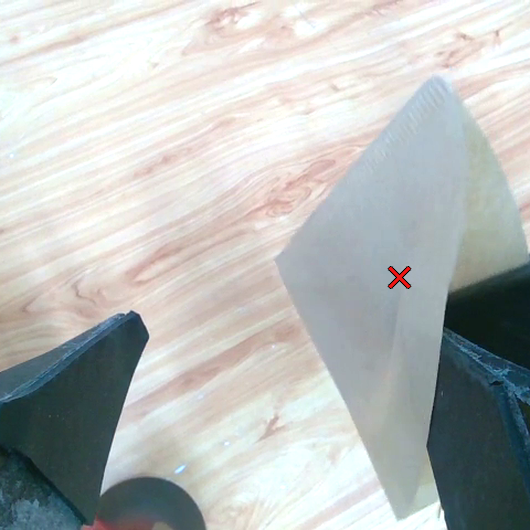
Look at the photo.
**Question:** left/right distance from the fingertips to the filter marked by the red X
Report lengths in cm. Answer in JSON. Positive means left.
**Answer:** {"left_cm": -3.8}

